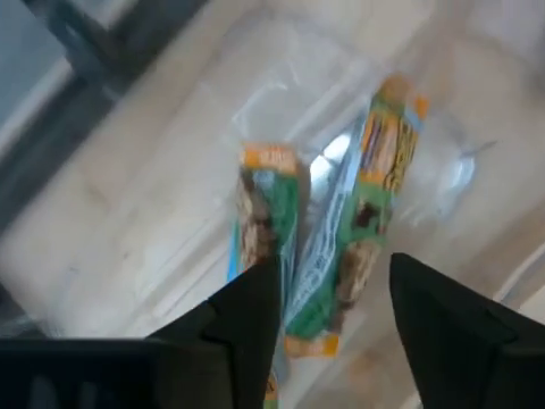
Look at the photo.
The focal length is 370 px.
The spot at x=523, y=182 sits 154 millimeters from the camera.
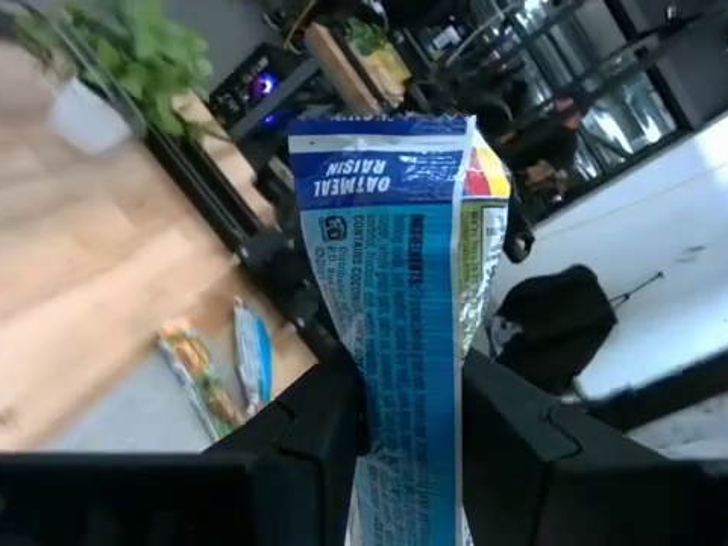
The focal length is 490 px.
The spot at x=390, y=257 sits 79 millimeters from the camera.
